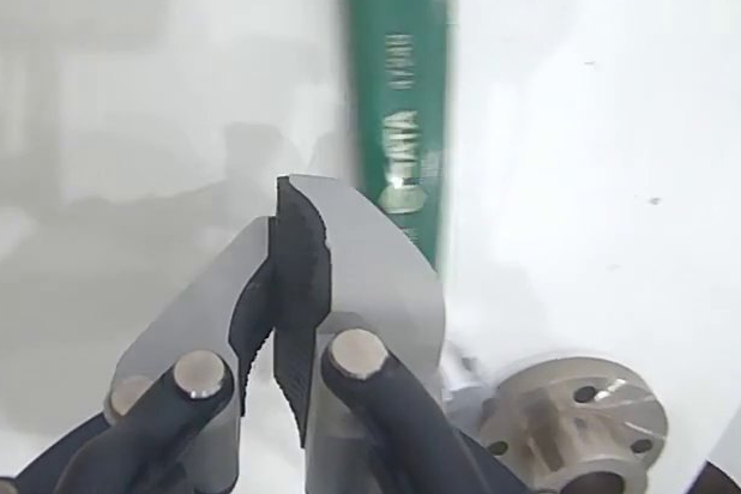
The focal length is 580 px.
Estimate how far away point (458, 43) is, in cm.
12.4
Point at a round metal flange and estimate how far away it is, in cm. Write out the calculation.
Position in the image: (578, 433)
Endpoints: (501, 381), (648, 468)
Size in the image = sqrt((648 - 501)**2 + (468 - 381)**2) = 171 px
Actual size ~ 4.7 cm
Depth = focal length * actual size / size in the image = 580 * 4.7 / 171 = 15.9 cm
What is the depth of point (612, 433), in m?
0.16
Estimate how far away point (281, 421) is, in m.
0.18
